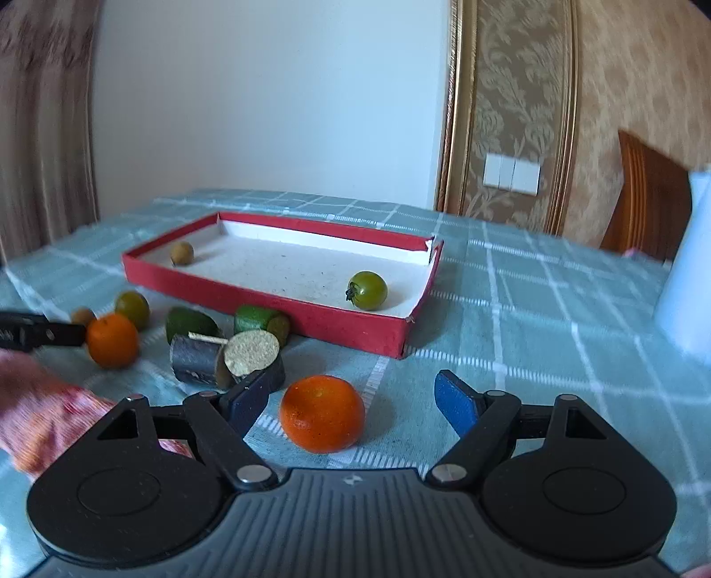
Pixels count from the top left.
Is point (594, 403) nearer than 100 mm to the camera or not?
no
What depth does the camera see point (340, 18) at? Roughly is fine.
Estimated at 711 mm.
From point (548, 278), how far is point (340, 18)? Roughly is fine.
Approximately 890 mm.
For this image, is point (548, 278) less than 900 mm away from the camera?
yes
